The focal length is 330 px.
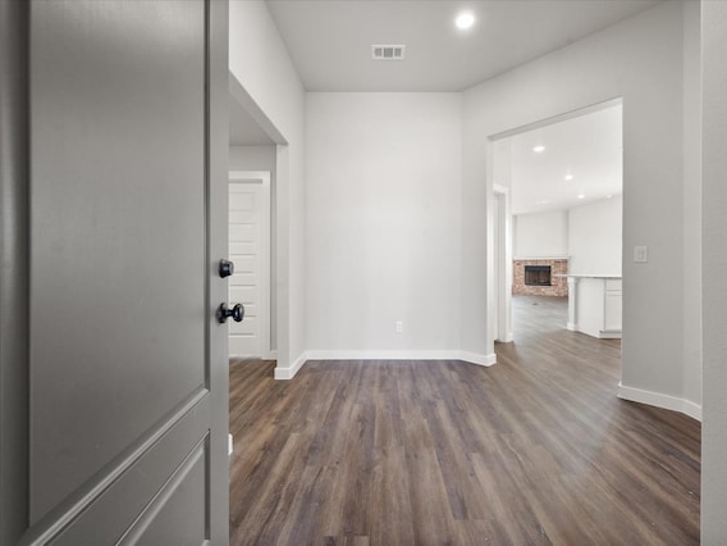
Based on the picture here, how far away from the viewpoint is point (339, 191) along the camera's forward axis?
370cm

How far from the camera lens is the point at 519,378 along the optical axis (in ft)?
10.0

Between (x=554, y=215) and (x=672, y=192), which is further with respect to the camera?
(x=554, y=215)

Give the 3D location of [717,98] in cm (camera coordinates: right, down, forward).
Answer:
(86, -42, 75)

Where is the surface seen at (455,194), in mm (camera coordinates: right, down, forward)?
(1036, -881, 3643)

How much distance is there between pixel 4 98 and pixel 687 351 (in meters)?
3.39

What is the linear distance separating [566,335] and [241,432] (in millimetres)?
4759

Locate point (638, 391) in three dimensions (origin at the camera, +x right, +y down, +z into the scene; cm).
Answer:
(215, 92, 246)

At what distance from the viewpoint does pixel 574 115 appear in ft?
9.50

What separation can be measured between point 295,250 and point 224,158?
2.40m

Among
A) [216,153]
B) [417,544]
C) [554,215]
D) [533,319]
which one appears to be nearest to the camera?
[216,153]

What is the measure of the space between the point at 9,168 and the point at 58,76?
154 mm

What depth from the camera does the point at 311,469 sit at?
1739mm

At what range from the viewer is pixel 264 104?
246cm

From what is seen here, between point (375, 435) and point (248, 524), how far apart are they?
0.88 metres

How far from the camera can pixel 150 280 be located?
2.18 ft

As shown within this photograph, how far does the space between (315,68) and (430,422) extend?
11.0 feet

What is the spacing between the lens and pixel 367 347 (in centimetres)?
371

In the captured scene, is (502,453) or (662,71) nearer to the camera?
(502,453)

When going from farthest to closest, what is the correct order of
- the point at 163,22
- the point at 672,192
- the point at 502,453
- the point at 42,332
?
1. the point at 672,192
2. the point at 502,453
3. the point at 163,22
4. the point at 42,332

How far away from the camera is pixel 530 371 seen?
3.27 m

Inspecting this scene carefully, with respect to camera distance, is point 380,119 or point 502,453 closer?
point 502,453

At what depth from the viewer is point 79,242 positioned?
50cm
